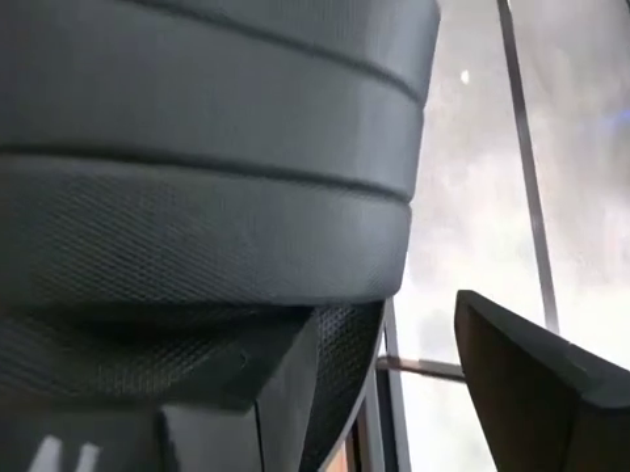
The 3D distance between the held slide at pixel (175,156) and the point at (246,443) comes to 0.06 m.
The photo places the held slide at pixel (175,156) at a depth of 0.10 m.
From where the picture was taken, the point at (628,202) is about 1.90 m away.
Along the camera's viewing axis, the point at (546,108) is 1.74 m out.
